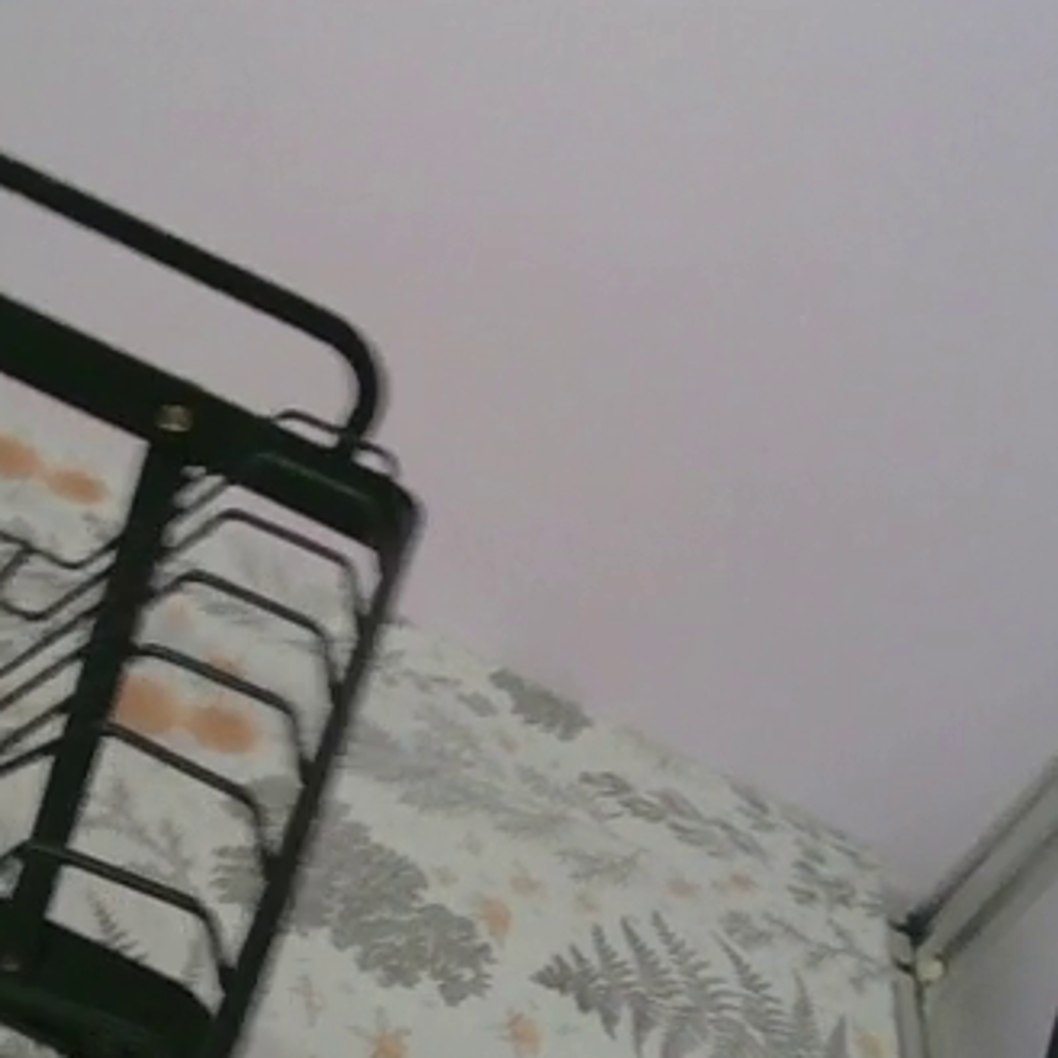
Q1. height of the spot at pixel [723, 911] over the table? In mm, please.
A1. about 0 millimetres

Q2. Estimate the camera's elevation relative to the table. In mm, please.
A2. about 387 millimetres

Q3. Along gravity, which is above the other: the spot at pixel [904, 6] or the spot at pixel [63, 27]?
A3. the spot at pixel [904, 6]

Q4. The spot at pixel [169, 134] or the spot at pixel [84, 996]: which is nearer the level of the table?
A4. the spot at pixel [84, 996]

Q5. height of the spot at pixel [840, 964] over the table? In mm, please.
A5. about 0 millimetres

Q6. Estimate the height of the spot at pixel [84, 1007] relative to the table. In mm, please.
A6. about 51 millimetres

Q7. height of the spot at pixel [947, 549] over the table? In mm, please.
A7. about 167 millimetres

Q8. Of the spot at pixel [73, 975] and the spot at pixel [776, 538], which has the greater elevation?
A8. the spot at pixel [776, 538]

